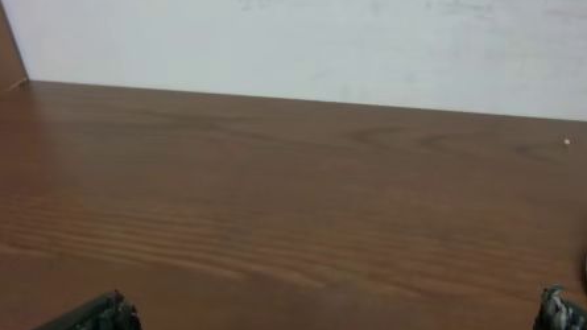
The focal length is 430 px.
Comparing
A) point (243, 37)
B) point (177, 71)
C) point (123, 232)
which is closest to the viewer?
point (123, 232)

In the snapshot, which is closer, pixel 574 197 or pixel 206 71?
pixel 574 197

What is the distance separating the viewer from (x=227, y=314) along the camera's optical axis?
0.979 ft

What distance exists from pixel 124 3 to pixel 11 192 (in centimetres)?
30.5

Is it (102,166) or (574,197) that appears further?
(102,166)

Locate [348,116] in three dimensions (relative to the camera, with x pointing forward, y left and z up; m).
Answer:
(0.571, -0.075, 0.064)

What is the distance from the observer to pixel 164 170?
46.5 cm

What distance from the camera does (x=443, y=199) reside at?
40.4 centimetres

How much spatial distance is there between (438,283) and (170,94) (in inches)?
18.96

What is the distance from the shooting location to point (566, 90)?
0.536 metres

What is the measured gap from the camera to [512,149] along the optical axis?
48.6cm

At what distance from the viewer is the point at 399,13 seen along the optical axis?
0.539 meters

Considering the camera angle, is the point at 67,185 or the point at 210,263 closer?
the point at 210,263

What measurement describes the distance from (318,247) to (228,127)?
0.249 metres

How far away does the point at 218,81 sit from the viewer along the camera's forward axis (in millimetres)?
638

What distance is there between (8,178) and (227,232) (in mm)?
249

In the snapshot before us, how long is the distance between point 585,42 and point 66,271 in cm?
61.1

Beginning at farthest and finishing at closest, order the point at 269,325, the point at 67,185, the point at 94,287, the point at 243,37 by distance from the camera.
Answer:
the point at 243,37 → the point at 67,185 → the point at 94,287 → the point at 269,325

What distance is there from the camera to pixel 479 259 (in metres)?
0.332

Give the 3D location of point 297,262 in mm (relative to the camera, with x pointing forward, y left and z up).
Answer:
(339, -4, -77)

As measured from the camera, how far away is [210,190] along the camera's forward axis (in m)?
0.430

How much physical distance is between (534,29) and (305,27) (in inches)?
11.58

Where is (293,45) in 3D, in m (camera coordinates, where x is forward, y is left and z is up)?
(0.589, -0.002, 0.162)
